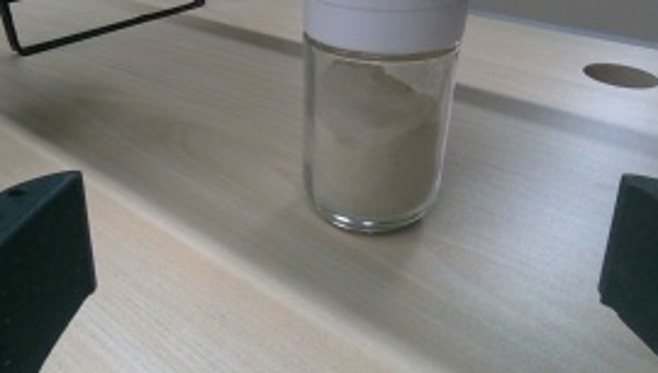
**Question:** So how far away from us is the white-capped jar at (386, 52) in this picture? Answer in a sentence.
**Answer:** It's 20.4 centimeters away.

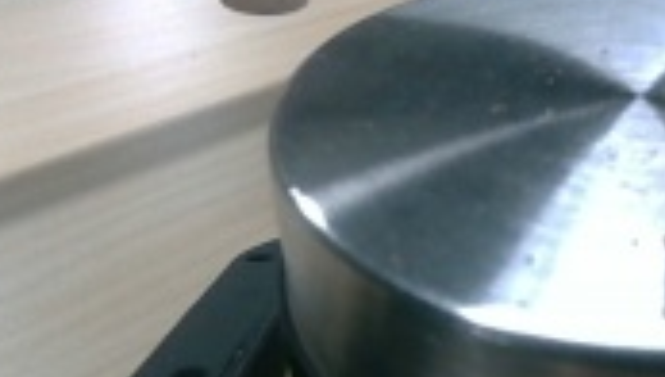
**Question:** So how far away from us is the steel lid at (640, 194) in this picture? Answer in a sentence.
**Answer:** It's 6.5 centimeters away.

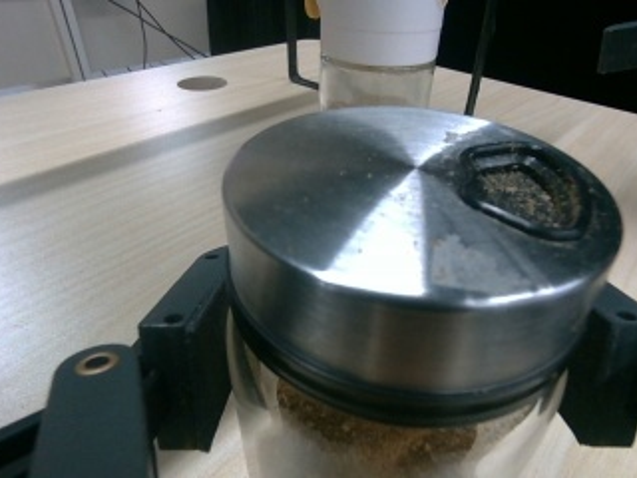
**Question:** So how far away from us is the point at (369, 407) in this picture? Answer in a sentence.
**Answer:** It's 6.1 centimeters away.

